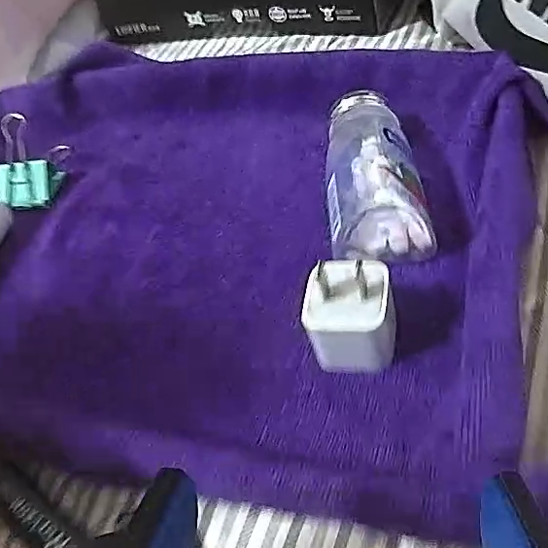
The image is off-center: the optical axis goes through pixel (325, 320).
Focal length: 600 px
Q: so where's the white charger plug relative to the camera? x, y, z please, in centimetres, axes x forward, y left, z up.
A: [19.2, -0.2, 0.6]
